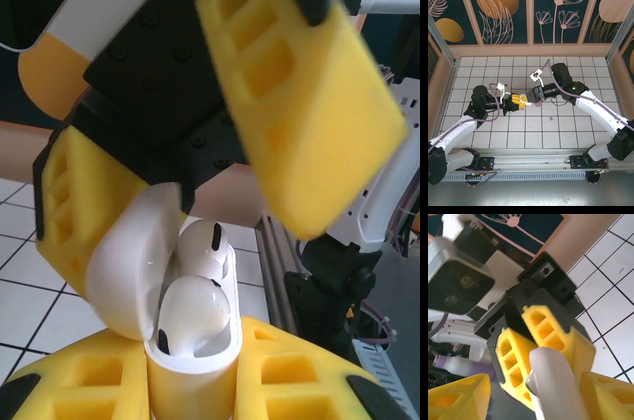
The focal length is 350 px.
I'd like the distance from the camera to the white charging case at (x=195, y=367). 2.6 in.
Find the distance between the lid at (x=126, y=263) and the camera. 2.9 in.
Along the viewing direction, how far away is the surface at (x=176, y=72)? 4.8 in.
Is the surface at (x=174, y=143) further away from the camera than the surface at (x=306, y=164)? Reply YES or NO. YES.
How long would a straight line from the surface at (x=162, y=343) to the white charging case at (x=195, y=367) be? 0.4 in.
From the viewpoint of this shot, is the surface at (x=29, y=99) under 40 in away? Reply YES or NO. YES.
